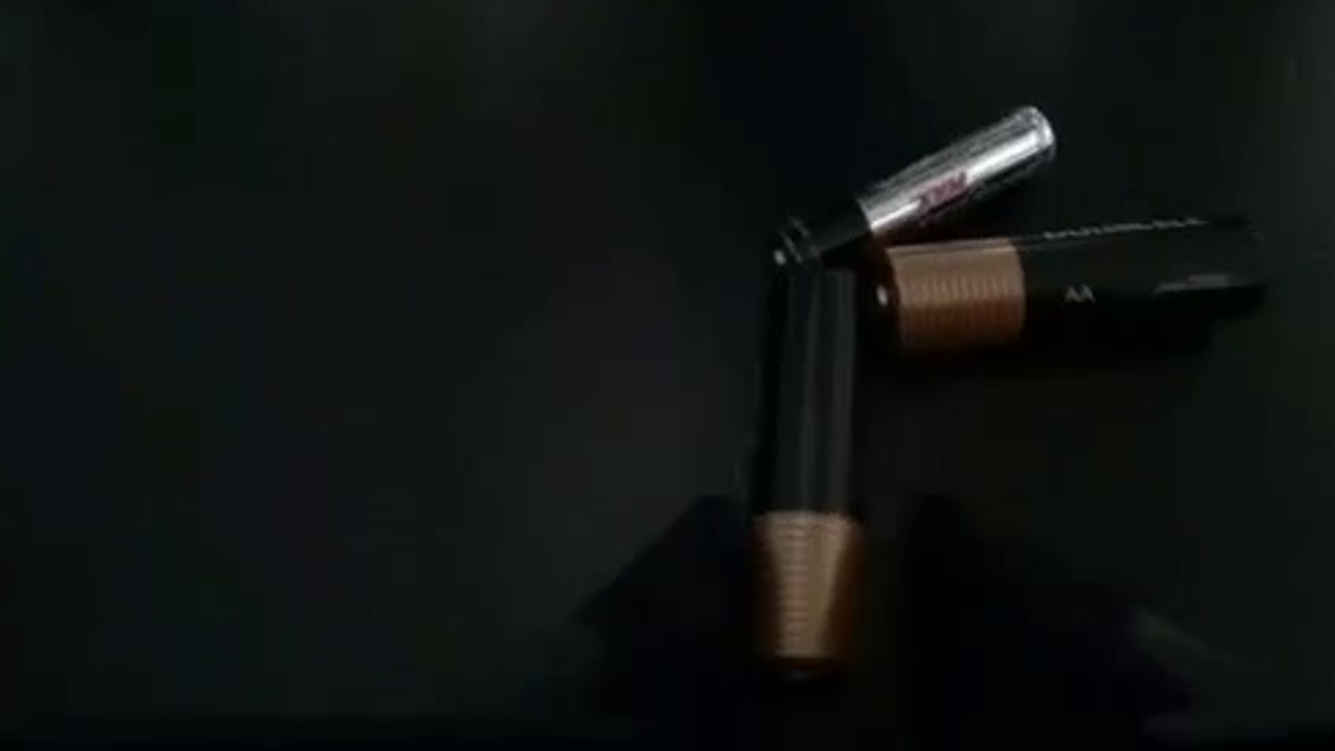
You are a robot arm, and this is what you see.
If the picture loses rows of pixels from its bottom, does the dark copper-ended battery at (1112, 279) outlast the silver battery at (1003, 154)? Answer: No
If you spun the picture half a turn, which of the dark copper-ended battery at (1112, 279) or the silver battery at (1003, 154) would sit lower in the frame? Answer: The silver battery
